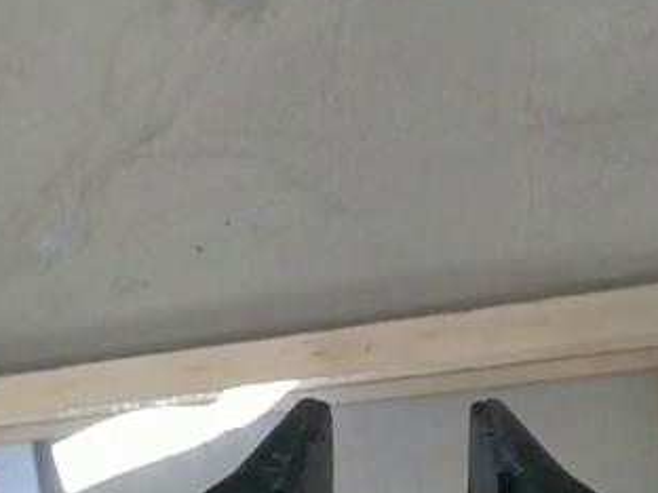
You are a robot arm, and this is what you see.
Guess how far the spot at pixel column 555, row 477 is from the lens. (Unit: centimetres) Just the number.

10.3

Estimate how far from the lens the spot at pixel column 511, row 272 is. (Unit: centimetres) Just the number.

24.6

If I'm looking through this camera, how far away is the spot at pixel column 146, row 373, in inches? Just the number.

10.1

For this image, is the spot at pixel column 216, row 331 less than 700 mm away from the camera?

yes

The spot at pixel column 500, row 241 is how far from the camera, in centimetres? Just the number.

24.8

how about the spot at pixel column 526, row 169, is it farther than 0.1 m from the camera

yes

